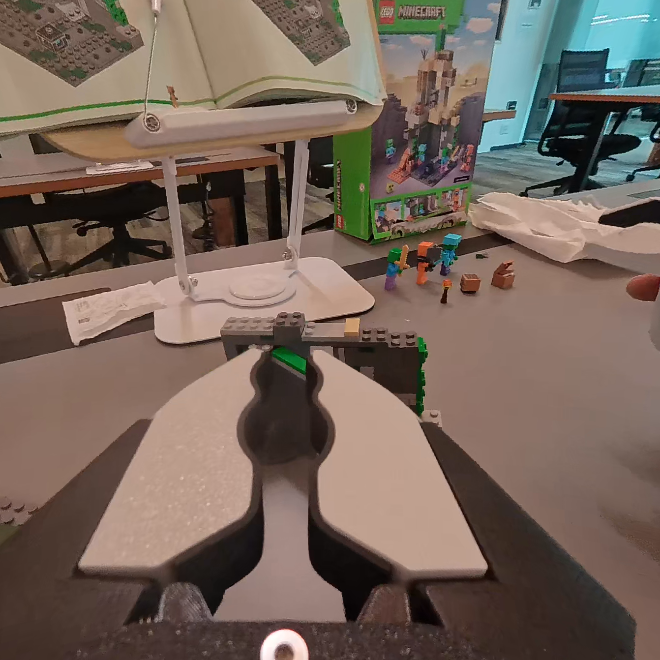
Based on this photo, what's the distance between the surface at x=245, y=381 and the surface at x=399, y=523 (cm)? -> around 5.6 cm
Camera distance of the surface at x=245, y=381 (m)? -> around 0.106 m
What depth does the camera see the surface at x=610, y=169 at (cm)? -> around 448.0 cm
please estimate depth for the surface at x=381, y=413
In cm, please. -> around 9.8 cm
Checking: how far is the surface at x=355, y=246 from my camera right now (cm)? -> around 59.8 cm
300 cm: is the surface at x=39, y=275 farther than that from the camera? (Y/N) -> N
